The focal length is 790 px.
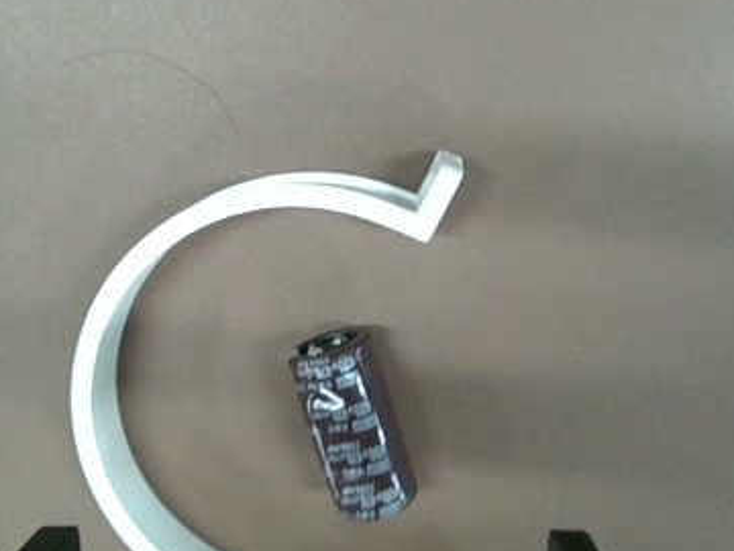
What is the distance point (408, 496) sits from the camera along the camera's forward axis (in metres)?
0.272

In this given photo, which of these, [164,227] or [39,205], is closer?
[164,227]

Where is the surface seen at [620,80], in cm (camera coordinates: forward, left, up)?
(26.0, -8.4, 6.4)

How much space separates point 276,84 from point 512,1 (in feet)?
0.269

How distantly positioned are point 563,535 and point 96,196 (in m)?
0.199

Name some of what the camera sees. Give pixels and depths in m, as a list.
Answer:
- capacitor (351, 423): 0.262 m
- white C-shaped clip (98, 411): 0.276 m

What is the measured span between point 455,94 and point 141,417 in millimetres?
163

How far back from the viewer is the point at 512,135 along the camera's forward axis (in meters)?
0.266

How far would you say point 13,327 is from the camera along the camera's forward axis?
0.945 feet

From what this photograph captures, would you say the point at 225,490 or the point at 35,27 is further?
the point at 225,490

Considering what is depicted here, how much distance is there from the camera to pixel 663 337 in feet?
0.919

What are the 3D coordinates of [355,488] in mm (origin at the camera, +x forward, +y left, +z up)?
(269, 4, -72)

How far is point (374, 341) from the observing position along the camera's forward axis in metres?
0.285

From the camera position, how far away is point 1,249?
0.922 feet

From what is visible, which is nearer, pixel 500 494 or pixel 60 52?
pixel 60 52

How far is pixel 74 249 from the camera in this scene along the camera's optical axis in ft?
0.920

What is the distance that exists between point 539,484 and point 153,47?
208mm

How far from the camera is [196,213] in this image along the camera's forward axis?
0.821ft
